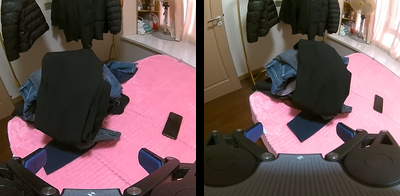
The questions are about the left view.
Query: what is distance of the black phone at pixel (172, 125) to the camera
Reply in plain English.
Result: The camera sees the black phone at pixel (172, 125) at a depth of 64.3 centimeters.
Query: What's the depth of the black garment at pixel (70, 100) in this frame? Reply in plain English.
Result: The estimated depth of the black garment at pixel (70, 100) from the camera is 53.4 centimeters.
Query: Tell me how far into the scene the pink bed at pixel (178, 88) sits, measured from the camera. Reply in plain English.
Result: Looking through the camera, the pink bed at pixel (178, 88) is about 86.6 centimeters away.
